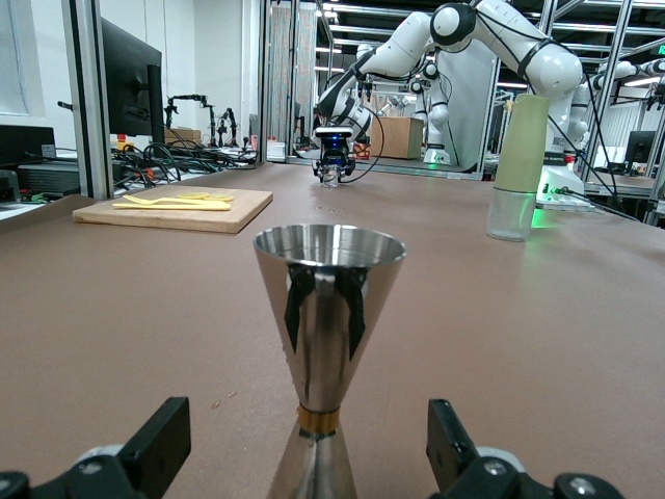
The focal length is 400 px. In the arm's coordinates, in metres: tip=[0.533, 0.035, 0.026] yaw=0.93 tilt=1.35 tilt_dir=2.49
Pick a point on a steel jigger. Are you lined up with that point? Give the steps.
Steel jigger: at (327, 343)
Spot straight below the gripper: (311, 405)
Offset right in the image ≈ 0.005 m
Offset up in the image ≈ -0.034 m (measured in the arm's xy plane; from this camera angle, the point appears above the landing spot)
Image right, in the arm's axes = (cos(yaw), sin(yaw)) = (cos(0.93), sin(0.93)) = (0.598, 0.802)
Image up, in the arm's axes = (-sin(yaw), cos(yaw)) = (-0.802, 0.598)
Move = offset right × image right + offset up × image up = 0.005 × (0.598, 0.802) + (-0.034) × (-0.802, 0.598) = (0.030, -0.016) m
Target = tip + move = (0.533, 0.035) + (0.030, -0.016) = (0.563, 0.019) m
Distance to move = √(0.030² + (-0.016)²) = 0.034 m
Lined up (within 0.02 m)? 0.034 ≥ 0.02, so no
